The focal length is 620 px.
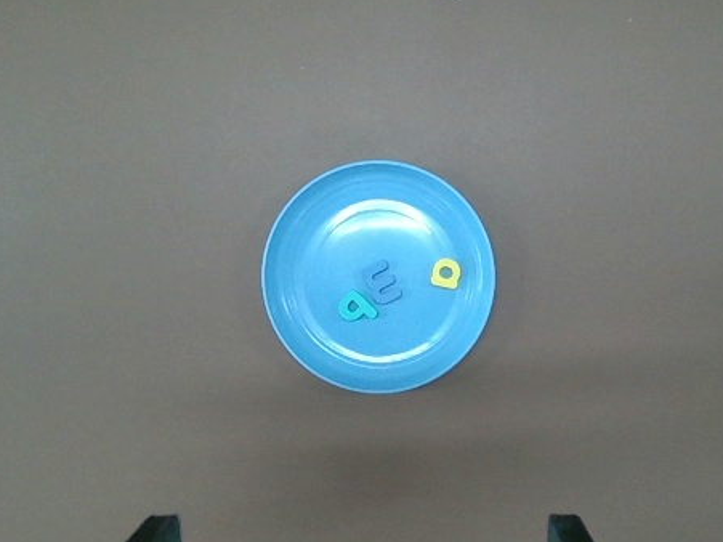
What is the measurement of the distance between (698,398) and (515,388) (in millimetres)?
166

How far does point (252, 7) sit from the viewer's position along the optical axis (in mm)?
552

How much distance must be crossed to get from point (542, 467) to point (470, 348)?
13.5 centimetres

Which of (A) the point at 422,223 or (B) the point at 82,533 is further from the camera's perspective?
(B) the point at 82,533

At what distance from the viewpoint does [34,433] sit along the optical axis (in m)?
0.584

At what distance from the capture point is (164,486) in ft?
1.892

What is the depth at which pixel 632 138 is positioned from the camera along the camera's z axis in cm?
53.0

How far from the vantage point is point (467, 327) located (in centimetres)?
52.9

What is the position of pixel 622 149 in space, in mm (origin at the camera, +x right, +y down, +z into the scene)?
(229, -106, 531)

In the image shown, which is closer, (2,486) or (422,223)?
(422,223)

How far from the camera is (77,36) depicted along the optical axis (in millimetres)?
565

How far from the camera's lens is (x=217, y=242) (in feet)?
1.848

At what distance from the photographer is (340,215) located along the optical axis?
1.790ft

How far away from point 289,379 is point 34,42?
37.0 centimetres

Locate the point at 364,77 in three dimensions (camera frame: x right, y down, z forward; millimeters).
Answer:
(4, -167, 547)

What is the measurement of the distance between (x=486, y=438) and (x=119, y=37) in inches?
18.90

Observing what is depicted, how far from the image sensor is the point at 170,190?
56.5 cm

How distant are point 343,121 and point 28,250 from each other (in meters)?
0.306

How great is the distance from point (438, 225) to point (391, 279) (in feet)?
0.205

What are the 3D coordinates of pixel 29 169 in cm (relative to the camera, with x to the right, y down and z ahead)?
(-29.3, -9.0, 57.4)

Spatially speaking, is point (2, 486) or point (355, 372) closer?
point (355, 372)
